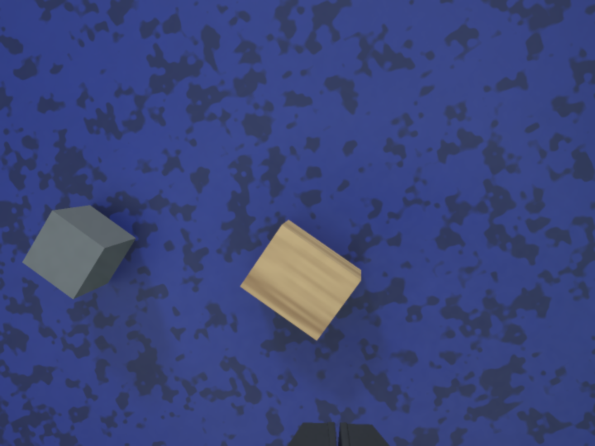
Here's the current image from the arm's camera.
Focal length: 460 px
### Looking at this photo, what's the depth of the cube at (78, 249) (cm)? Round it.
16cm.

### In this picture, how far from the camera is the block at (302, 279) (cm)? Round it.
16cm.

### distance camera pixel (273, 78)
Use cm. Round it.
17cm.

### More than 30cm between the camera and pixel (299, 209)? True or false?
False.

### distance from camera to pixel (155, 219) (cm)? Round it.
18cm.

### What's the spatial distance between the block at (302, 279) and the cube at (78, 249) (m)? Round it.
0.08m.

